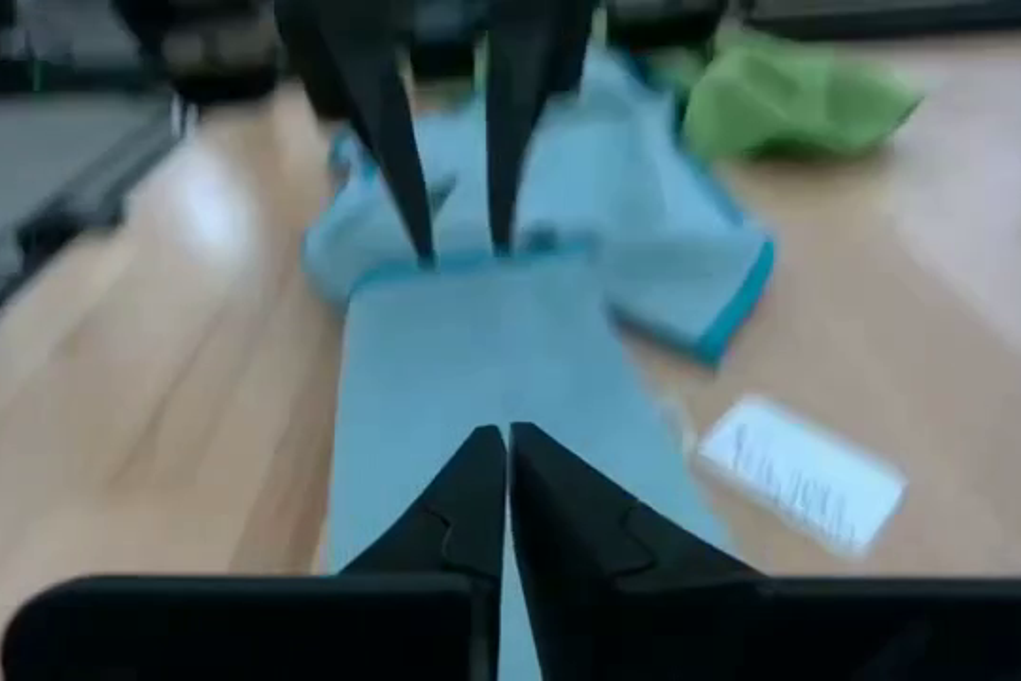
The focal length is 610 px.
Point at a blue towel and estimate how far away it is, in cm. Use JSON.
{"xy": [484, 347], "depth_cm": 22.4}
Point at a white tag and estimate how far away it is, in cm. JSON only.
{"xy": [804, 471], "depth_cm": 18.1}
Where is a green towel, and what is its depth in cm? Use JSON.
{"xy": [783, 97], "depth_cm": 34.1}
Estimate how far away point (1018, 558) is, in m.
0.155
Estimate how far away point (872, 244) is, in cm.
27.2
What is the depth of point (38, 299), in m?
0.297
